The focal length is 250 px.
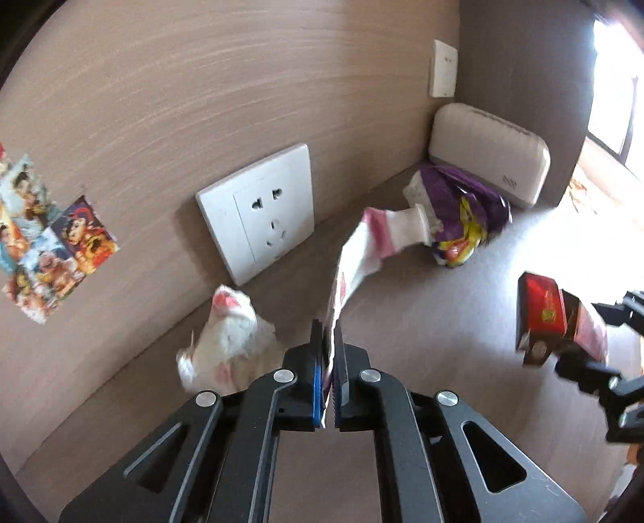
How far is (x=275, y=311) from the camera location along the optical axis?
0.173m

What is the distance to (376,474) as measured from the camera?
0.098 metres

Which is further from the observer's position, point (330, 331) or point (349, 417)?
point (330, 331)

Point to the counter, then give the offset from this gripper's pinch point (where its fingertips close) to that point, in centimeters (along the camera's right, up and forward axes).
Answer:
(423, 322), offset (7.0, -0.2, 2.9)

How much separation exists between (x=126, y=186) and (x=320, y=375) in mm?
130

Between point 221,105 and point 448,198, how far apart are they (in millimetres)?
173

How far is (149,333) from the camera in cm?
14.9

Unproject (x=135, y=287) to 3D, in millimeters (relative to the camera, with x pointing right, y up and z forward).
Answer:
(-119, -12, 125)

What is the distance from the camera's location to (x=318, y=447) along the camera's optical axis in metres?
0.112

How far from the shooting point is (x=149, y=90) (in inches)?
2.88

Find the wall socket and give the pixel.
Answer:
(258,211)

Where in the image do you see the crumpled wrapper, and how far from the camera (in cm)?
(228, 342), 11.0 cm

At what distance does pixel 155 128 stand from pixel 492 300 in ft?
0.827

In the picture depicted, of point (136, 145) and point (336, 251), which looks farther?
point (336, 251)

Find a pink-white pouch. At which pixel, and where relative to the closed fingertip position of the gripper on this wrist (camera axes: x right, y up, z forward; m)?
(362, 257), offset (0.026, 0.042, 0.022)

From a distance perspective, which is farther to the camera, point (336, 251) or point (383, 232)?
point (336, 251)

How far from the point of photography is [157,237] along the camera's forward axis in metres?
0.123

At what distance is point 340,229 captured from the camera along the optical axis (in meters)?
0.225

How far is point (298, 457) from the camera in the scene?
0.354ft

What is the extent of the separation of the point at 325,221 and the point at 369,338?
122 mm

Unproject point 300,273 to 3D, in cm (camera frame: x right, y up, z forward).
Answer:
(-1.7, -0.4, 19.4)
